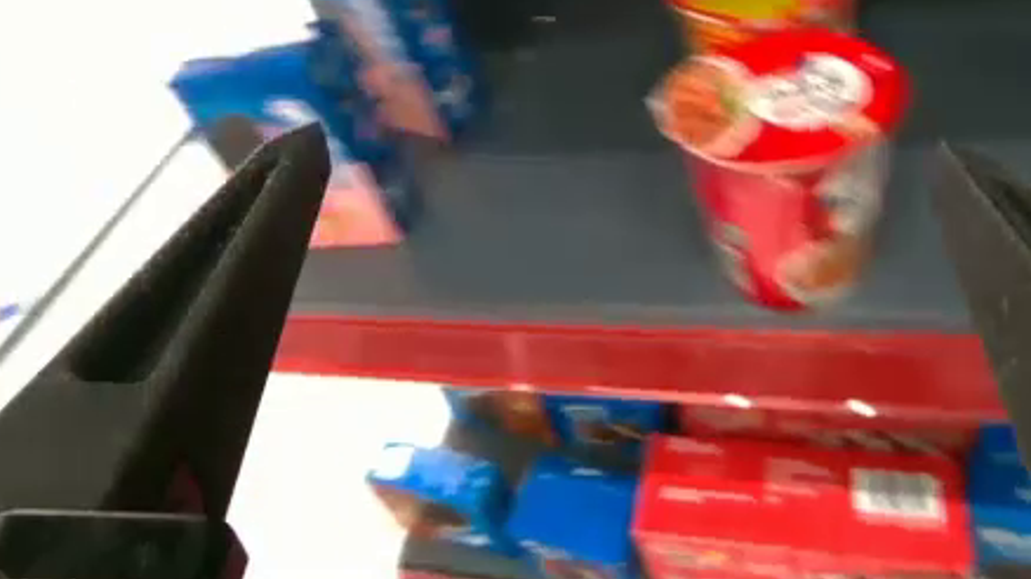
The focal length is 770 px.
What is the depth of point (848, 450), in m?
0.60
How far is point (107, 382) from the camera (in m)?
0.08
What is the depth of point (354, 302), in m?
0.46
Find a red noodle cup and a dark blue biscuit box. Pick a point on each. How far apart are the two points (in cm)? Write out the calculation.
Red noodle cup: pixel (782, 109), depth ≈ 33.1 cm
Dark blue biscuit box: pixel (441, 488), depth ≈ 72.6 cm
Difference across the image ≈ 37.5 cm
Depth difference = 72.6 − 33.1 = 39.5 cm
Total distance = √(difference across the image² + depth difference²) = √(37.5² + 39.5²) = 54.5 cm
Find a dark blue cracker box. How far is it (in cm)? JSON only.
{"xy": [1018, 556], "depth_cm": 57.7}
